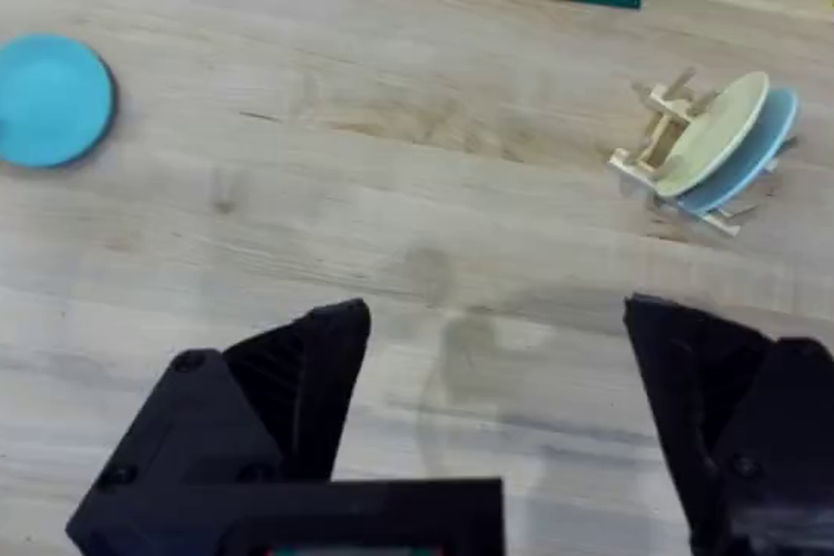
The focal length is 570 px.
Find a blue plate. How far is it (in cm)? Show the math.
Position in the image: (51, 84)
Edges: (53, 36), (53, 164)
Size in the image = 164 - 36 = 128 px
Physical size ≈ 11.2 cm
Distance = focal length × physical size / size in the image = 570 × 11.2 / 128 = 49.9 cm
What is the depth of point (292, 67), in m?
0.497
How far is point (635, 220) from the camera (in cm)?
50.0
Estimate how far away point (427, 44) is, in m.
0.504
